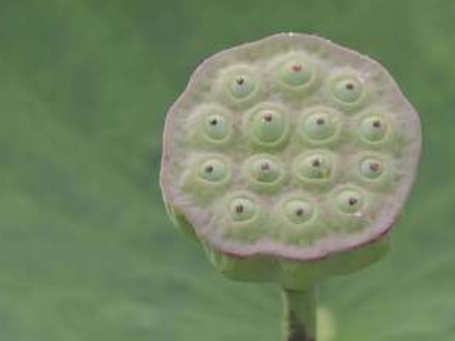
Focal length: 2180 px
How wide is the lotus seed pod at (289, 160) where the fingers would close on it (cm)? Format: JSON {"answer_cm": 8.5}
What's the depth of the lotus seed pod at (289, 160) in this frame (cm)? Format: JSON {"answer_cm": 70.1}
